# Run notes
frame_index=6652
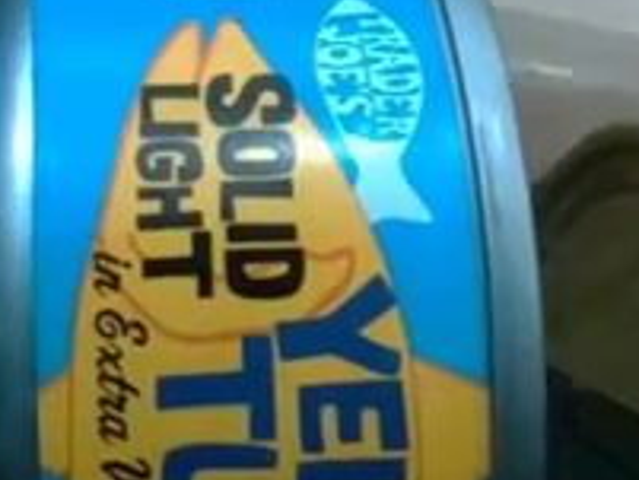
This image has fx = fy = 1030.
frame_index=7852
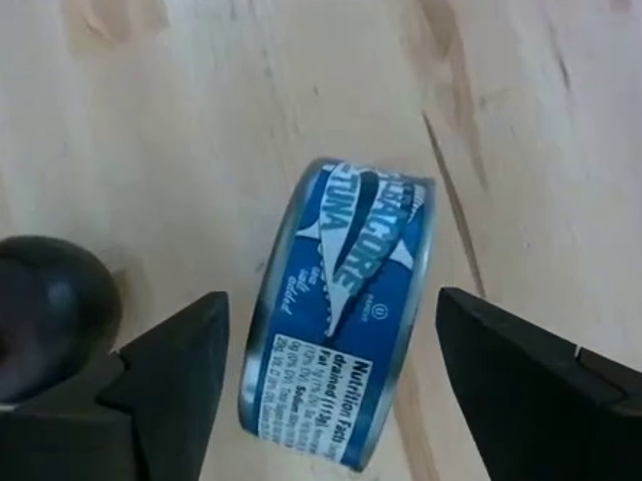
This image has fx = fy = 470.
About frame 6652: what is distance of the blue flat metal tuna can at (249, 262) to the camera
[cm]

6.4 cm

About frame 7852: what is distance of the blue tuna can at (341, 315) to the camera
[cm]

10.1 cm

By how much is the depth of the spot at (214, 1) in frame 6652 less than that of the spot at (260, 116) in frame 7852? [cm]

12.0 cm

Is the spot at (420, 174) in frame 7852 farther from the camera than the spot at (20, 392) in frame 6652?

yes

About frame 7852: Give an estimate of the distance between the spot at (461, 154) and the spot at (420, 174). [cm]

1.7 cm

